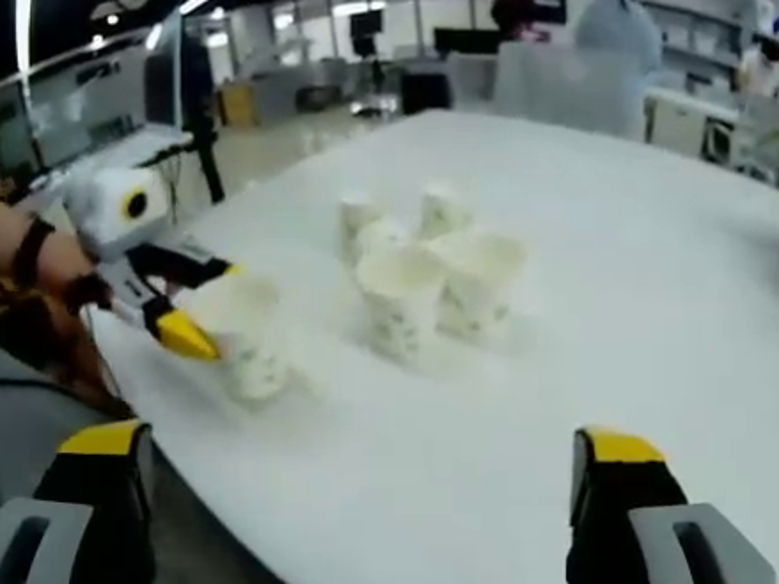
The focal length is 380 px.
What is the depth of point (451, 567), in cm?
17.0
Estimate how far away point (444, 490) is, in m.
0.218
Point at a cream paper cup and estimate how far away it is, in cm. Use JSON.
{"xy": [400, 277], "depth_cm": 30.3}
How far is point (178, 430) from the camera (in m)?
0.280
